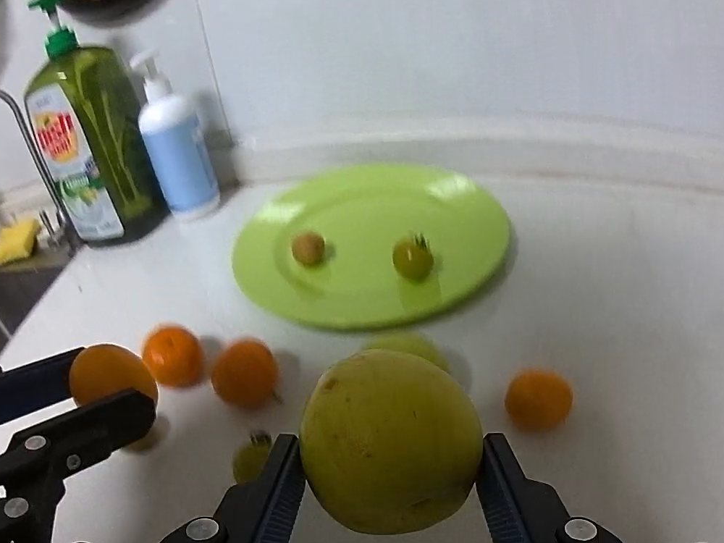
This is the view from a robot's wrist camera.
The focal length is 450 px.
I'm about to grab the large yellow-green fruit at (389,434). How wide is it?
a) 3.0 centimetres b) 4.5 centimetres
b

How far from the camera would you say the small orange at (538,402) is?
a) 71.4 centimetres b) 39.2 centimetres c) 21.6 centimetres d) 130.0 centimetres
c

